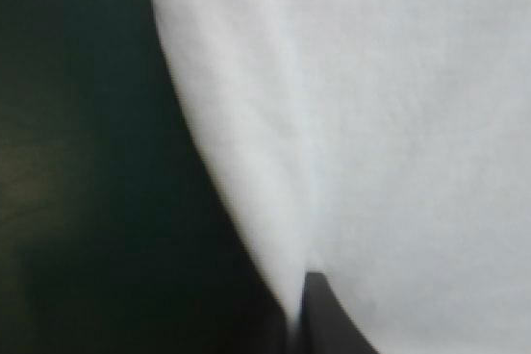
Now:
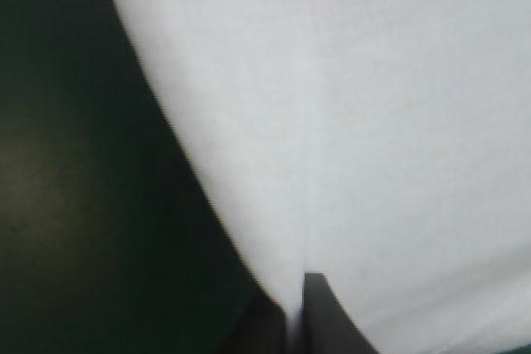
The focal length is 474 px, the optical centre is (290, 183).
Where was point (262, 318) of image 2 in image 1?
on the gripper
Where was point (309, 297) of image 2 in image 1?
on the gripper
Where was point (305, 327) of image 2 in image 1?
on the gripper
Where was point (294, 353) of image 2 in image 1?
on the gripper
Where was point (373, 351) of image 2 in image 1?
on the gripper
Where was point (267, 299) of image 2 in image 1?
on the gripper
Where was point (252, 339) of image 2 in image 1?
on the gripper
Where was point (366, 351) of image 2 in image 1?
on the gripper
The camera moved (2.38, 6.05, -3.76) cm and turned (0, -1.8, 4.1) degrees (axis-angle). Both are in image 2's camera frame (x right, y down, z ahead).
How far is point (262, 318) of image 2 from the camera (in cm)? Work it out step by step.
Same point in image 1: it moves with the camera, so can't triangulate
Estimated depth ≈ 9.2 cm
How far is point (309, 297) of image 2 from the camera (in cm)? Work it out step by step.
Same point in image 1: it moves with the camera, so can't triangulate
Estimated depth ≈ 10.1 cm
